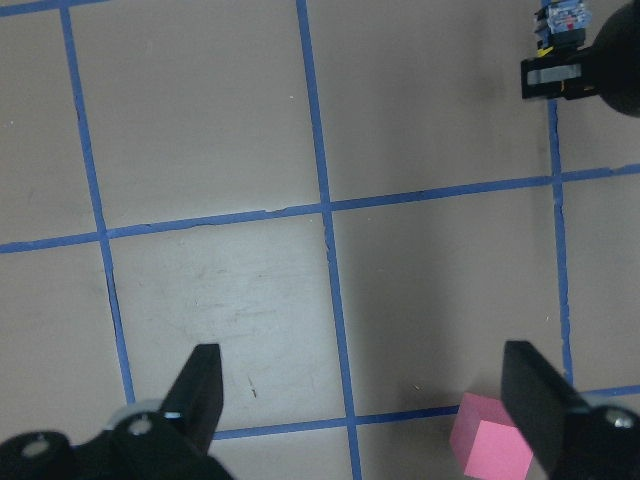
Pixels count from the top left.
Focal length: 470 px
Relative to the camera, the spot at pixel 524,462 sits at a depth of 45.2 centimetres.
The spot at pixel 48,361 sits 51.5 centimetres from the camera.
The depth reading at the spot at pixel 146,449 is 9.1 centimetres.
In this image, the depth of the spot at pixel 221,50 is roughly 47.2 centimetres.
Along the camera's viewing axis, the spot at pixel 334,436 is 52.0 centimetres out.
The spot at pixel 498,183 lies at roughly 48.4 centimetres from the camera.
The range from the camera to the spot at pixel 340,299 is 50.1 centimetres.
